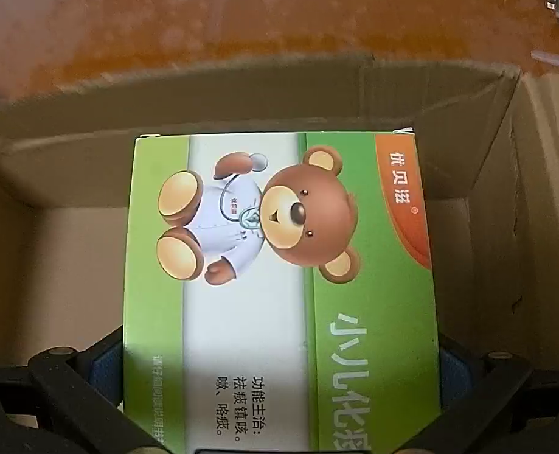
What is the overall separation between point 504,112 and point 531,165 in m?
0.035

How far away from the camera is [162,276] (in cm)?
11.5

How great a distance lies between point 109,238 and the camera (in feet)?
0.874

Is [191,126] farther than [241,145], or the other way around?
[191,126]

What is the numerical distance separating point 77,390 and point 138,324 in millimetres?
37

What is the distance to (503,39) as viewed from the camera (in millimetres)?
285

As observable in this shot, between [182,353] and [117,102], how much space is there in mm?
127

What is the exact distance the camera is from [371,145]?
0.125 metres

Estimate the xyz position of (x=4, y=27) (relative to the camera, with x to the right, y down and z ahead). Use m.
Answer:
(-0.300, -0.216, 0.393)

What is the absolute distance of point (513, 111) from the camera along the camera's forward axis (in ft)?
0.514

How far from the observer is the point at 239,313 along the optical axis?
112mm

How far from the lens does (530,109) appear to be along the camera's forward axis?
14.0 centimetres

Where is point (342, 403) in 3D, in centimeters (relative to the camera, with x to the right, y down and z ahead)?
(1.5, 4.3, 10.4)

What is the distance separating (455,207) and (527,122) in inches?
3.95

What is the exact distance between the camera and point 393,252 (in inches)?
4.60

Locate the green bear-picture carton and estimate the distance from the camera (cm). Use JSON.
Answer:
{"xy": [283, 285], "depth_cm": 11.4}

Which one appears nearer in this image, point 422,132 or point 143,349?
point 143,349

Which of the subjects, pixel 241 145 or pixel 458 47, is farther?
pixel 458 47
